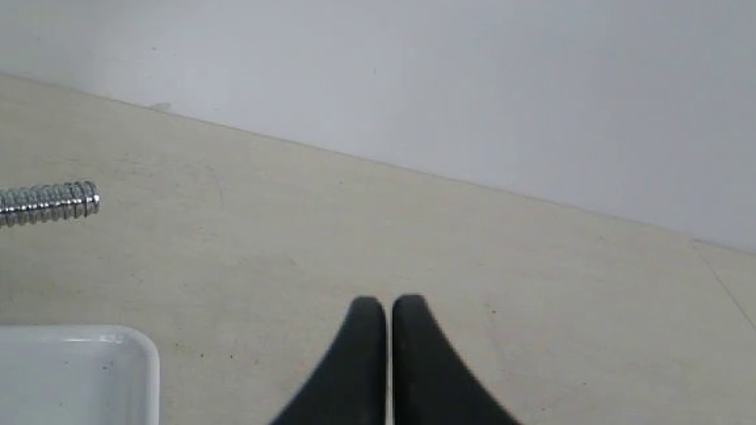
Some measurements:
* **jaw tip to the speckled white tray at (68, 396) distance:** 12 in
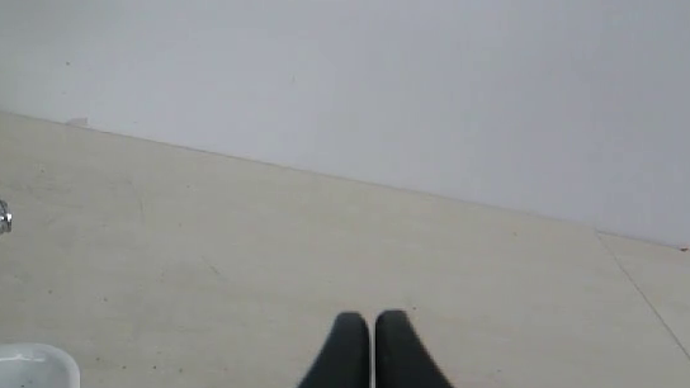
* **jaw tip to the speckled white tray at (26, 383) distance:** 12 in
